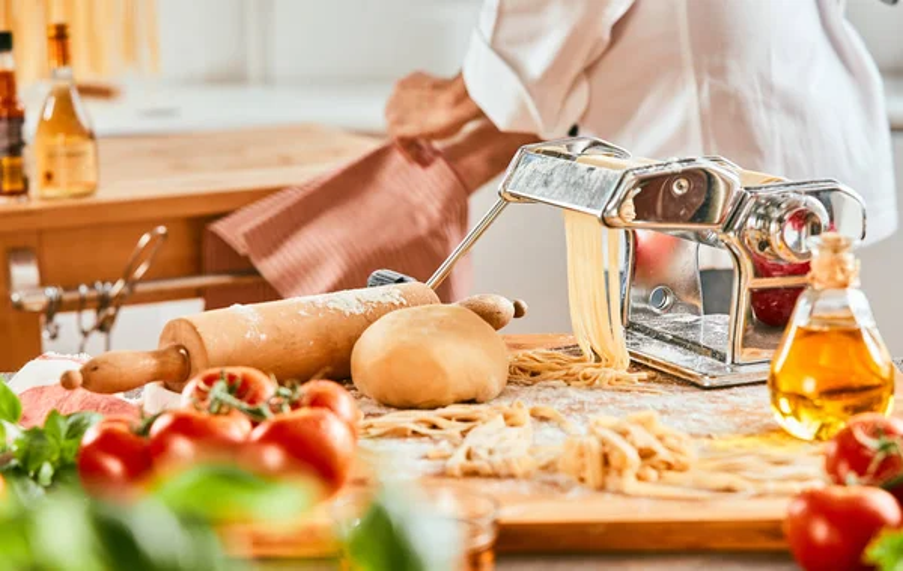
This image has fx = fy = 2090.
From the camera's viewpoint, the closer of the striped kitchen towel and the wooden rolling pin is the wooden rolling pin.
A ruler laid along the dough ball would read about 0.12 meters.
The length of the metal pasta machine roller is about 0.26 meters.
Edge to edge, the metal pasta machine roller spans 0.17 meters.
